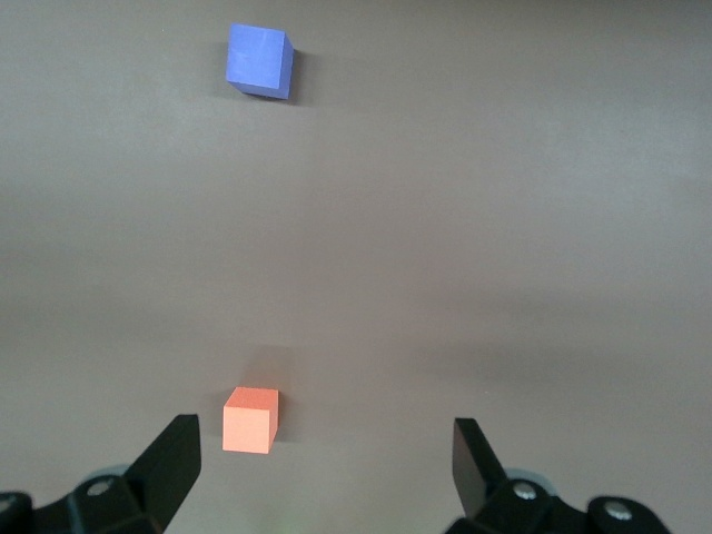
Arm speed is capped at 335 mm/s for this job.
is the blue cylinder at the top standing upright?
The blue object is a cube, not a cylinder.
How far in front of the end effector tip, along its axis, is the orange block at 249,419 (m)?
0.373 m or so.
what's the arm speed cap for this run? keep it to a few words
335 mm/s
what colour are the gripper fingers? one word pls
Black
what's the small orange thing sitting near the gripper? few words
a small cube-shaped block
